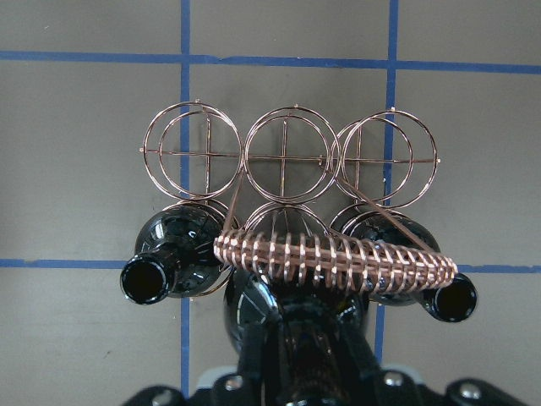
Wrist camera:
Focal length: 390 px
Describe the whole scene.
A copper-coloured wire rack with a coiled handle stands on a grey surface marked with a grid of blue lines. Three dark glass bottles sit in its near row, while the three ring-shaped slots in the far row are empty. Part of a black gripper is visible at the bottom edge, around the middle bottle.

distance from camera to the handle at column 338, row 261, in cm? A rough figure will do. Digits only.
15

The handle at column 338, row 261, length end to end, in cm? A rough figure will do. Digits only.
9

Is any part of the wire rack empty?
Yes, some of the rack's rings have nothing in them.

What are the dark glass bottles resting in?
The dark glass bottles are in a copper-coloured wire rack.

